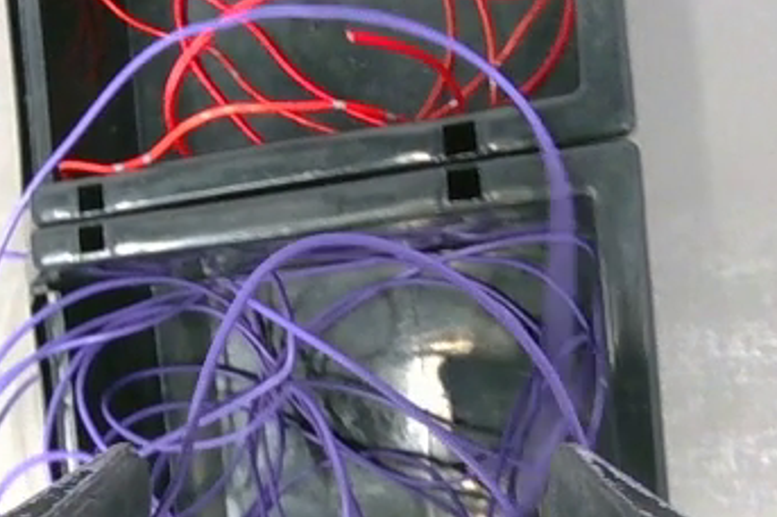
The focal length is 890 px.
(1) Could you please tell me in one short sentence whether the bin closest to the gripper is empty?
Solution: No, it has wires in it.
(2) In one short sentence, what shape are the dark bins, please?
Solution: The dark bins look rectangular.
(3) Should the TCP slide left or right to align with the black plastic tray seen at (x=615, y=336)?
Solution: Right.
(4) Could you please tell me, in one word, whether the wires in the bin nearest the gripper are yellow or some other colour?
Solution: Purple
